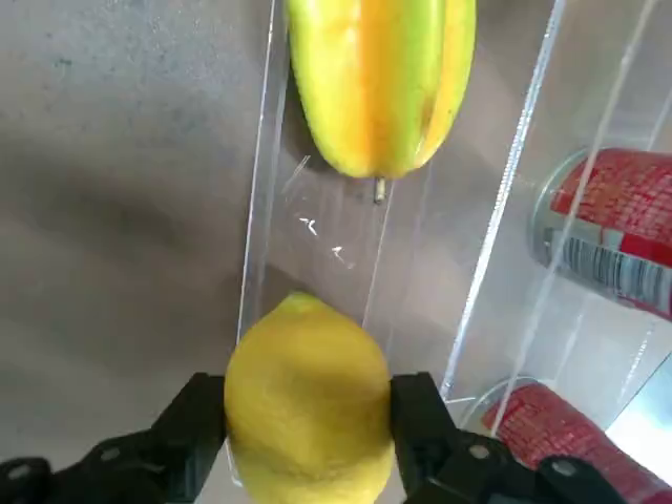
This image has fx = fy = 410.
Estimate the distance that separates the yellow fruit near x=310, y=405 and pixel x=548, y=123.
A) 216 millimeters B) 123 millimeters
A)
Tell me how far into the scene the yellow fruit near x=310, y=405 sits, measured from the camera.
A) 241 millimeters B) 116 millimeters
B)
What depth does the camera see pixel x=26, y=333 at?
A) 691 millimeters B) 344 millimeters C) 171 millimeters D) 85 millimeters
C)
Which is further into the scene, pixel x=78, y=365 or pixel x=567, y=487?
A) pixel x=567, y=487 B) pixel x=78, y=365
B)
At what distance from the camera does pixel x=258, y=50 appear?
A) 78 millimeters B) 166 millimeters
B)
farther from camera: pixel x=287, y=151 or pixel x=548, y=123?
A) pixel x=548, y=123 B) pixel x=287, y=151
A)
